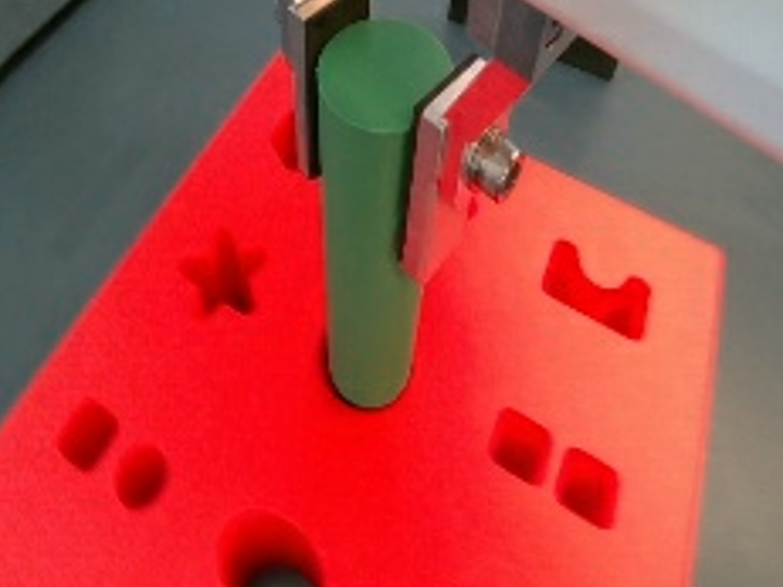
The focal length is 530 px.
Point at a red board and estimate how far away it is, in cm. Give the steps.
Location: (516, 531)
Endpoints: (64, 341), (691, 583)
Apparent span = sqrt((691 - 64)^2 + (583 - 341)^2) = 672 px
Physical span ≈ 23.2 cm
Distance from the camera = focal length * physical span / apparent span = 530 * 23.2 / 672 = 18.3 cm
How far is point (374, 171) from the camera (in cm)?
12.4
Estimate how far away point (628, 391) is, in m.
0.200
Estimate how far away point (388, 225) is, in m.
0.137
